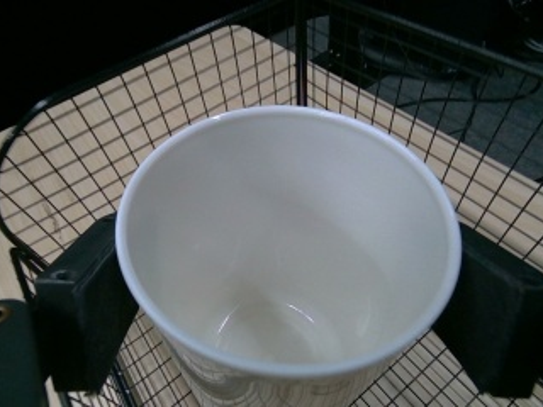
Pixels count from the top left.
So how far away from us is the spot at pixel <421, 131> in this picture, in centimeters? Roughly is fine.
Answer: 36 cm
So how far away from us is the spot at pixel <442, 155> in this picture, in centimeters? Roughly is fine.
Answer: 34 cm
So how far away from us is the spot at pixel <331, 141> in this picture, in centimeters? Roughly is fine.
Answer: 9 cm
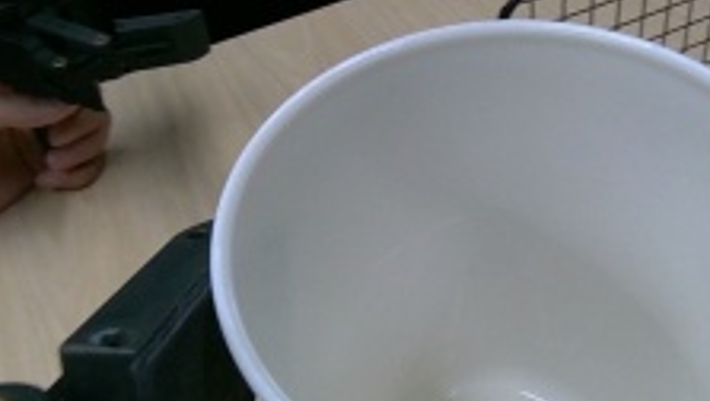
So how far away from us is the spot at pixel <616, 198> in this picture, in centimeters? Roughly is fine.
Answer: 9 cm
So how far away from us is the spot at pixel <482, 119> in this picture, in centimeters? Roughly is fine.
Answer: 9 cm
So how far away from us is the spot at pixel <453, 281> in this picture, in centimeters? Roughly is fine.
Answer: 11 cm
